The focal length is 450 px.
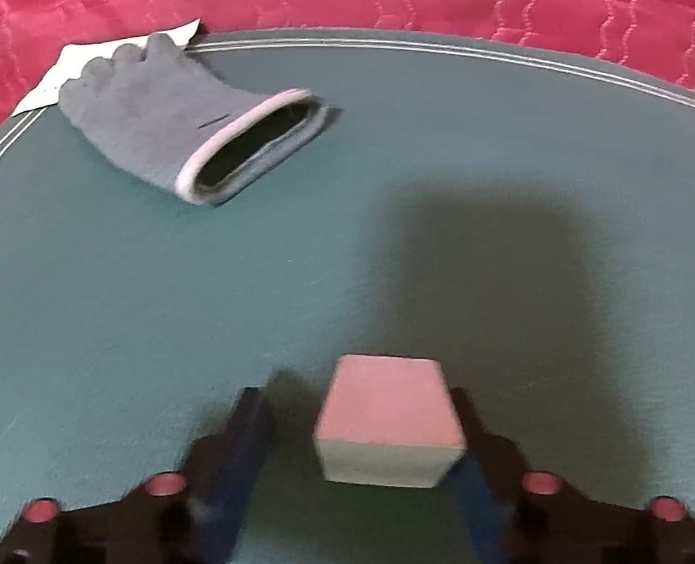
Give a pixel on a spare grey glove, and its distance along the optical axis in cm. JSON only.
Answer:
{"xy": [182, 130], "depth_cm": 19.8}

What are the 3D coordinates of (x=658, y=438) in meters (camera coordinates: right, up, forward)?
(0.105, -0.053, 0.117)

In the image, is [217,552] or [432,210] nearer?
[217,552]

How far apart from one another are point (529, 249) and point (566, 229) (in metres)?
0.03

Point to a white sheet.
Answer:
[66,72]

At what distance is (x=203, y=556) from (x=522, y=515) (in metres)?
0.06

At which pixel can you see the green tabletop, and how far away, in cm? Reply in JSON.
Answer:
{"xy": [66, 317], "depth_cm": 15.1}

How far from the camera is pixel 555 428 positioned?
123mm

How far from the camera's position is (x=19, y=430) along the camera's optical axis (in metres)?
0.12

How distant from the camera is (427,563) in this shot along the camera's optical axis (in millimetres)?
101

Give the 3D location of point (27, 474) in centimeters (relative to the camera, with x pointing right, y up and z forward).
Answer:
(-10.8, -6.4, 11.1)

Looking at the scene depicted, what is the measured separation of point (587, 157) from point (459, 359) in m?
0.15

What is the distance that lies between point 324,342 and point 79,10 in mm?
401

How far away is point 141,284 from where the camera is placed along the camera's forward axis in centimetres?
16.1

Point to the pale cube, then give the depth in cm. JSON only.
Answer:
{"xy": [391, 425], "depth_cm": 9.6}

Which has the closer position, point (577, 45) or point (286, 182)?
point (286, 182)

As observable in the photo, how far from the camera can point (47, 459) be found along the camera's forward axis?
0.12m

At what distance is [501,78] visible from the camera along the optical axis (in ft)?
0.88

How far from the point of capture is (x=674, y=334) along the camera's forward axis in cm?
14.3

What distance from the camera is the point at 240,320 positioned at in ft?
0.49

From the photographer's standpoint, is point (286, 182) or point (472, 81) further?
point (472, 81)
